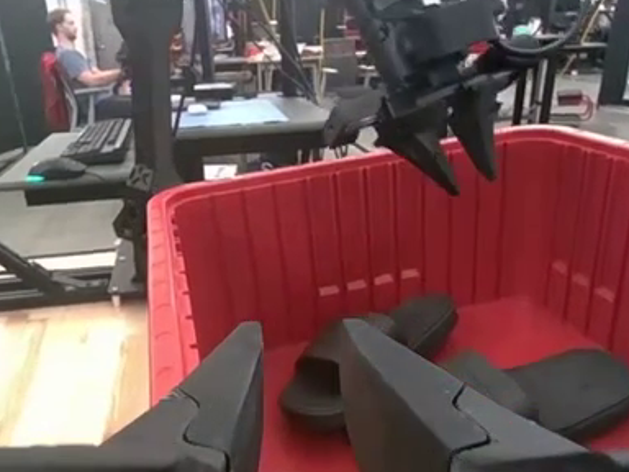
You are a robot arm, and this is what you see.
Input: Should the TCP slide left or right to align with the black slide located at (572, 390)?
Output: right
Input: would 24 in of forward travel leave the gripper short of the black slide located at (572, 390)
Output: nope
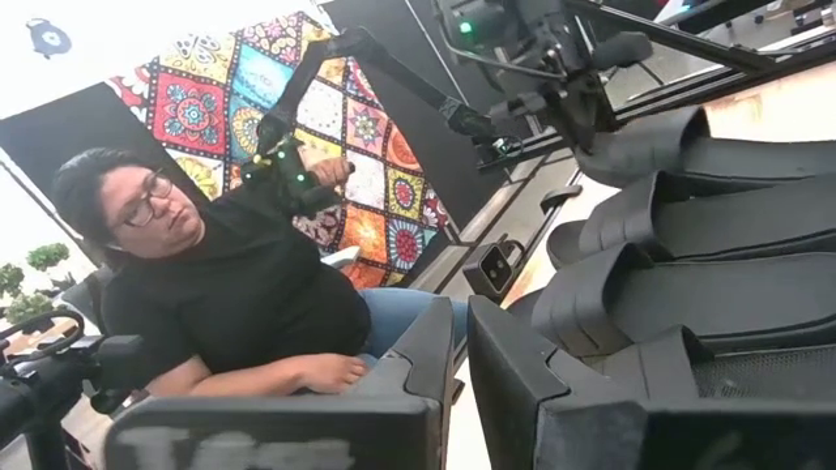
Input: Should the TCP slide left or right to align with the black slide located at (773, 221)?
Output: right
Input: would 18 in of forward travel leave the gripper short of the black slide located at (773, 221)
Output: nope
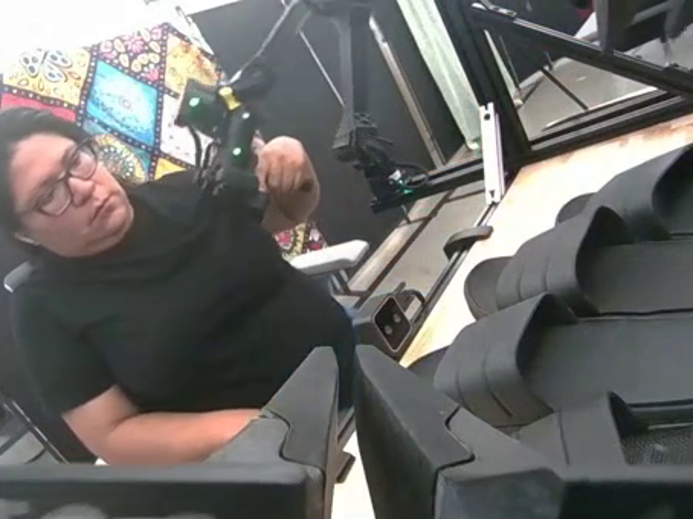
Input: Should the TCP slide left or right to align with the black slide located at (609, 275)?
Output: right
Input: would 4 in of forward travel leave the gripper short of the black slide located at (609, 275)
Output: yep
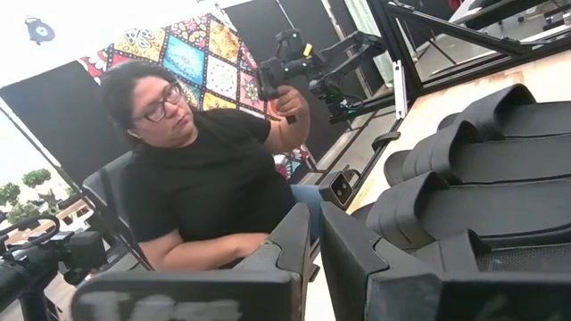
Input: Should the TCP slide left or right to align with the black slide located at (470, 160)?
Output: right
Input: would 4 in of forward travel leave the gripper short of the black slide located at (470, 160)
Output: yep
